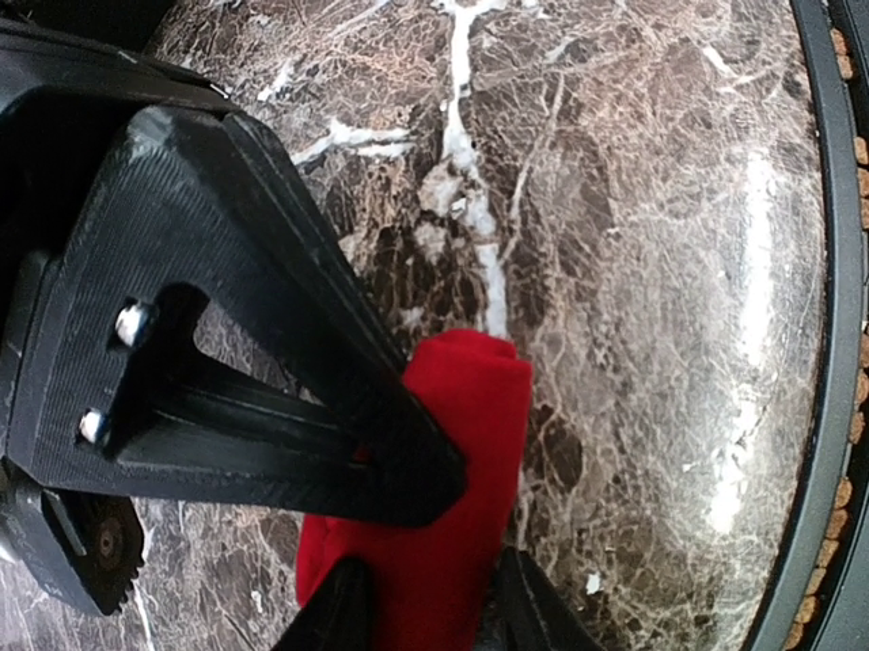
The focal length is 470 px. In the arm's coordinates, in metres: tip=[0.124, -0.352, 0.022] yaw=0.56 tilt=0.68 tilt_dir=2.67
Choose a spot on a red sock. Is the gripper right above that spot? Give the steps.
Red sock: at (432, 570)
Going straight down, the gripper lands at: (433, 570)
Gap right in the picture: about 0.001 m
Gap up in the picture: about 0.002 m
Picture right, in the arm's axes = (cos(yaw), sin(yaw)) = (cos(0.56), sin(0.56)) = (0.847, 0.531)
Picture up, in the arm's axes = (-sin(yaw), cos(yaw)) = (-0.531, 0.847)
Move = gap right * picture right + gap up * picture up = 0.001 * (0.847, 0.531) + 0.002 * (-0.531, 0.847) = (0.000, 0.002) m
Goal = tip + move = (0.124, -0.352) + (0.000, 0.002) = (0.124, -0.350) m
Length of the move = sqrt(0.000^2 + 0.002^2) = 0.002 m
Lined up (within 0.02 m)? 0.002 < 0.02, so yes
